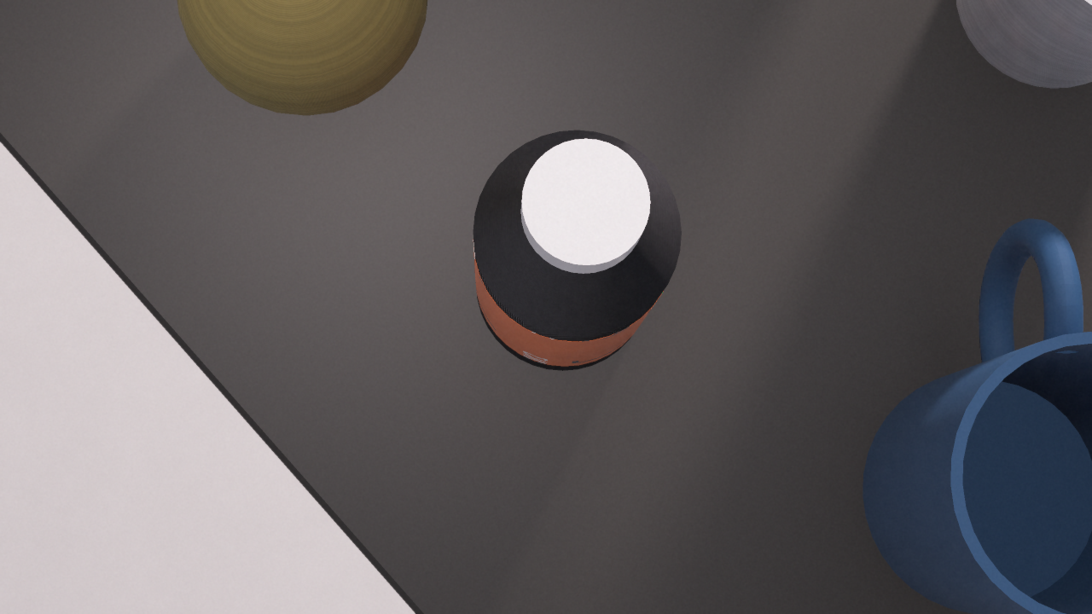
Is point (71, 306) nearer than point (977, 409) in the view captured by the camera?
No

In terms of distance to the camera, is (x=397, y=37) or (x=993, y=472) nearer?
(x=397, y=37)

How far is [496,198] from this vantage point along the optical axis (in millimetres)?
450

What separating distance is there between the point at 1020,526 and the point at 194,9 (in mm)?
288

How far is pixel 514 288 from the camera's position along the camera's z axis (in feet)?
1.473

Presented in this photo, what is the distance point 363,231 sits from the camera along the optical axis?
55.3cm

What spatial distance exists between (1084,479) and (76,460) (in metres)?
1.026

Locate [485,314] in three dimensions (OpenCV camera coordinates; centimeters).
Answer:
(-1.8, 0.2, 52.4)

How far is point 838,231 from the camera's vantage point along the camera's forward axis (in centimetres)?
55.8

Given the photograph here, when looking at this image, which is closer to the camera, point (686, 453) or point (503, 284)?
point (503, 284)

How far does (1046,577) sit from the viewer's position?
0.542 metres

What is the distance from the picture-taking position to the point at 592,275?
43.4 cm

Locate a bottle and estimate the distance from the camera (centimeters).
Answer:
[572, 247], 41.7 centimeters

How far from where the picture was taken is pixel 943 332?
1.821 feet

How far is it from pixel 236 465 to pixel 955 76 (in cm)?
95.6

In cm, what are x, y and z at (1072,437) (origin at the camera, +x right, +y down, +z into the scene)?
(16.1, 4.0, 54.8)

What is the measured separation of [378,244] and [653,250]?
0.439ft

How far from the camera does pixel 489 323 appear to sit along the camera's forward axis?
0.533m
